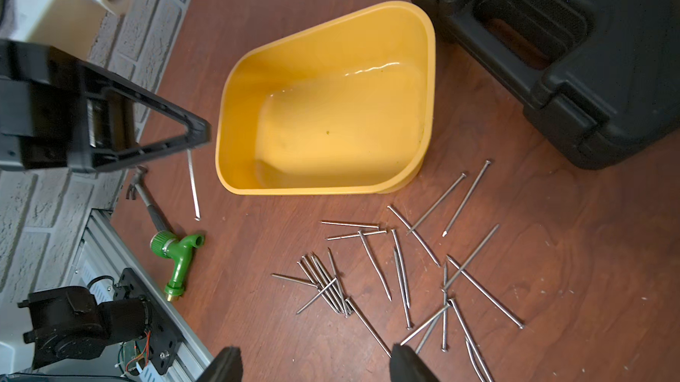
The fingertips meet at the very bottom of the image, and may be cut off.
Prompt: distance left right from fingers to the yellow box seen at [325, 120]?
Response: 0.8 centimetres to the right

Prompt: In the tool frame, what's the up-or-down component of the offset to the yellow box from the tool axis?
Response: 4.7 centimetres up

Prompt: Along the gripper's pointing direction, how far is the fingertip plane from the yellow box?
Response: 26.4 centimetres

